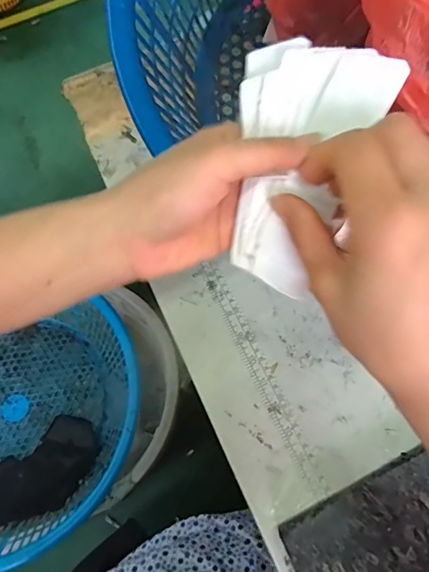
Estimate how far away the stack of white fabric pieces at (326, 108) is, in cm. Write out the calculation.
Endpoints: (372, 48), (274, 290)
Actual span ~ 14.8 cm
Span in the image = sqrt((372 - 274)**2 + (290 - 48)**2) = 261 px
Focal length ~ 430 px
Distance = focal length * actual span / span in the image = 430 * 14.8 / 261 = 24.4 cm
